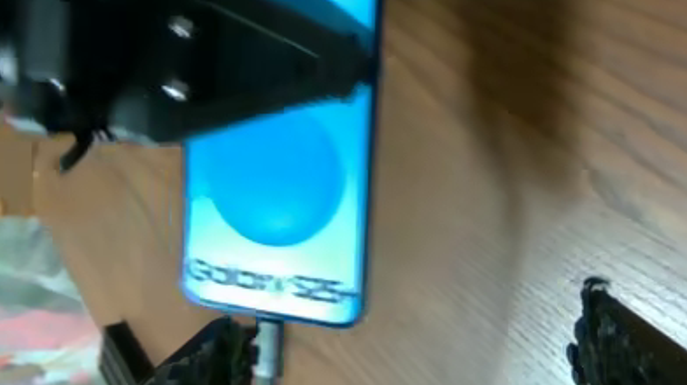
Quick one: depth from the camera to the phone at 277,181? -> 20.6 centimeters
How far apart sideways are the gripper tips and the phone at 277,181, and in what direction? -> 4.1 centimeters to the left
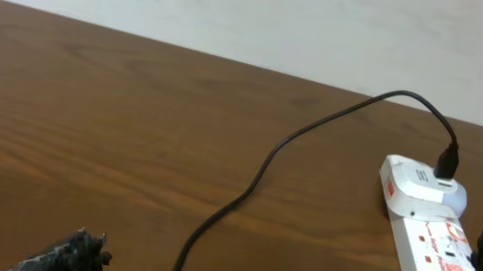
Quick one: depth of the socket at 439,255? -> 30.3 centimeters
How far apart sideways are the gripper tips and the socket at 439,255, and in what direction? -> 12.9 centimeters to the right
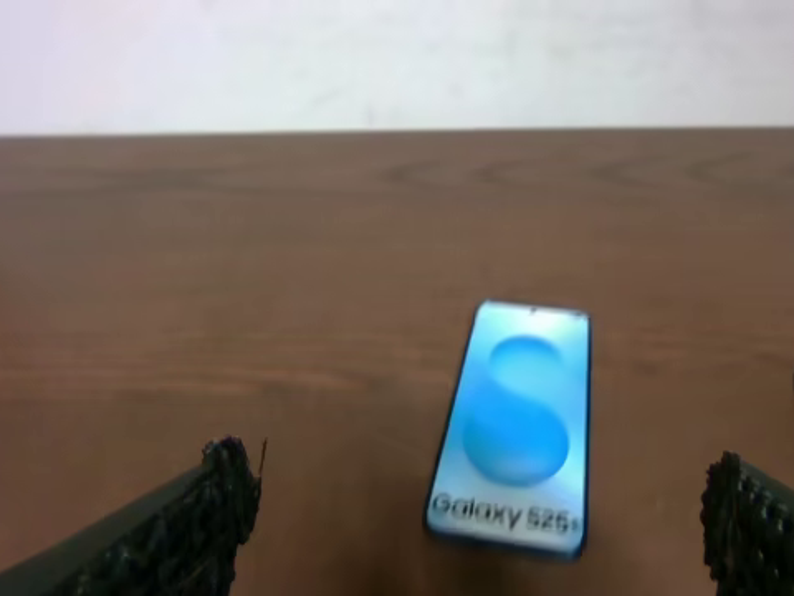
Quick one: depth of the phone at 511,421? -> 28.4 centimeters
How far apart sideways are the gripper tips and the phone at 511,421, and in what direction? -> 1.8 centimeters to the right
